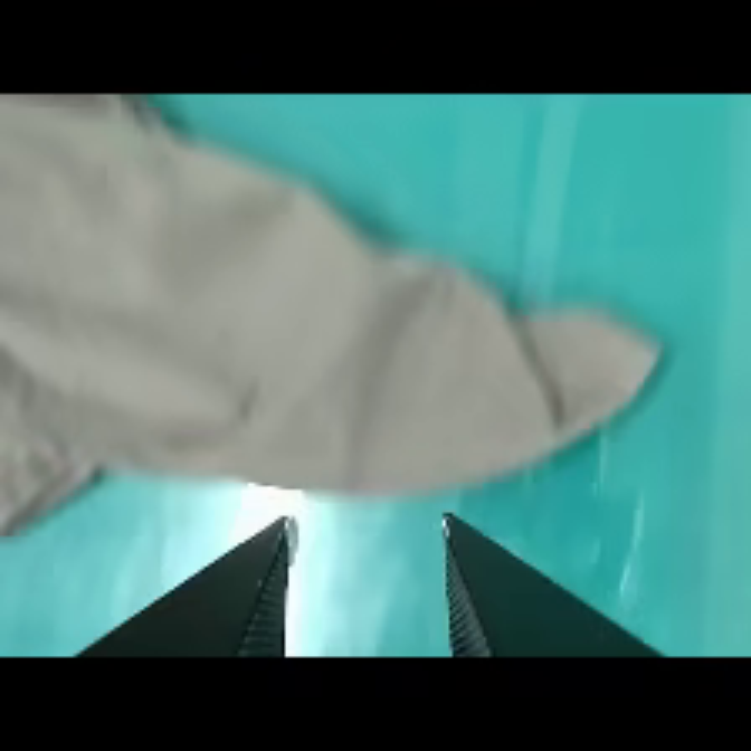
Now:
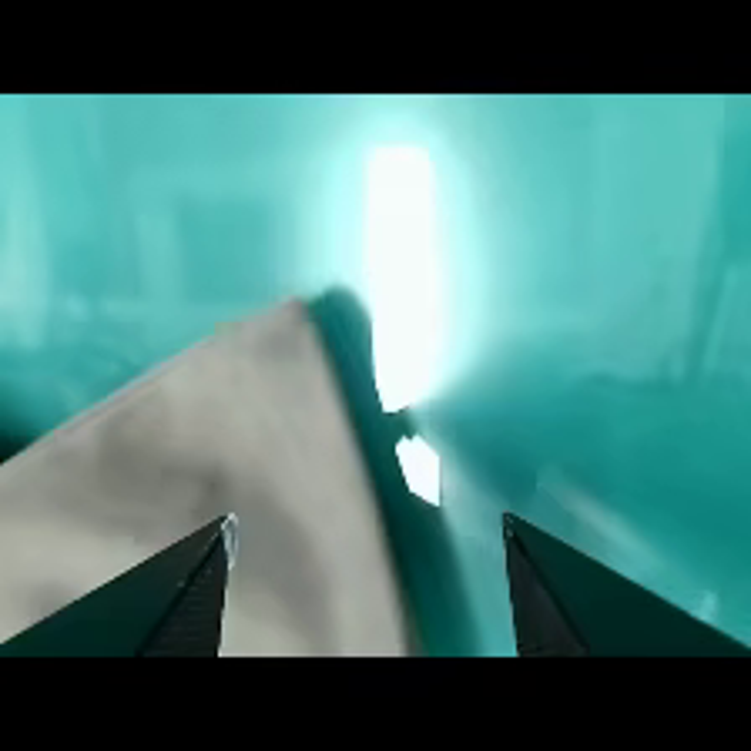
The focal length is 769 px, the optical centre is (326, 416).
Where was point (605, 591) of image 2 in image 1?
on the gripper
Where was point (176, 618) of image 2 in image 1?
on the gripper
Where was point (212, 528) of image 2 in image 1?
on the gripper
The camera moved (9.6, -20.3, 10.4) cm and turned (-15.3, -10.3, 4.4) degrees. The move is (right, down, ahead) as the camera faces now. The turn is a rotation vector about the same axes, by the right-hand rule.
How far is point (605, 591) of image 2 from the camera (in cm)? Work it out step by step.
Same point in image 1: it moves with the camera, so can't triangulate
Depth ≈ 12.9 cm
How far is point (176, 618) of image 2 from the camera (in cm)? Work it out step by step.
Same point in image 1: it moves with the camera, so can't triangulate
Depth ≈ 12.8 cm
